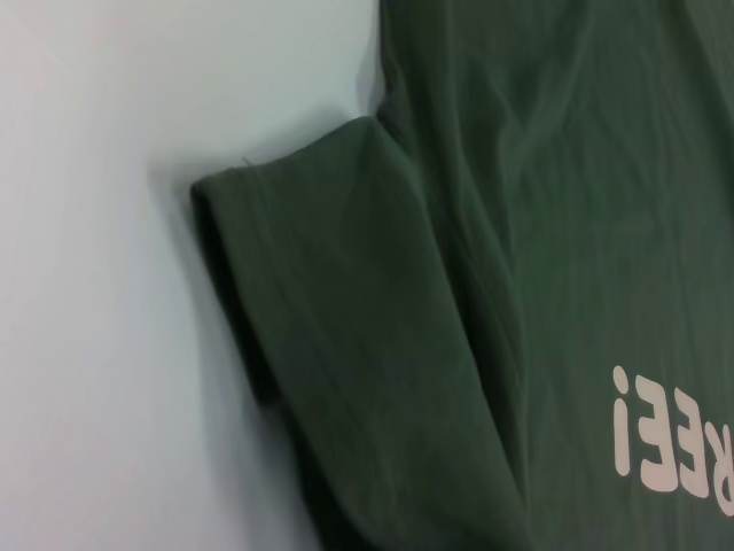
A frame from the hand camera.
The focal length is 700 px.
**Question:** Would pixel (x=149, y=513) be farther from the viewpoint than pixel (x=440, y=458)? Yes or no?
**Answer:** No

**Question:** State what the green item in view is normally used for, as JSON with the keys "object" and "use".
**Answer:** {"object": "shirt", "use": "worn as clothing on the upper body"}

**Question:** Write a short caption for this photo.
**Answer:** Dark green shirt on a pale surface

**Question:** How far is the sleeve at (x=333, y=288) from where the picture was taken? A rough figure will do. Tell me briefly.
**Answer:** Its depth is about 20 centimetres.

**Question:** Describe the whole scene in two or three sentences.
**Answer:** A dark green shirt lies on a smooth, pale surface, with one sleeve stretched out over it and soft folds in the fabric. Part of some light pinkish lettering shows at the lower right, appearing mirrored and cut off by the edge of the photo. The rest of the pale surface in view is bare.

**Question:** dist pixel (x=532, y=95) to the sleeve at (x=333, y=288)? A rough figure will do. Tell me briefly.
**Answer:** My estimate is 17 centimetres.

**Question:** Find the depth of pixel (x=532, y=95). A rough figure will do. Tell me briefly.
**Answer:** I'd estimate 32 centimetres.

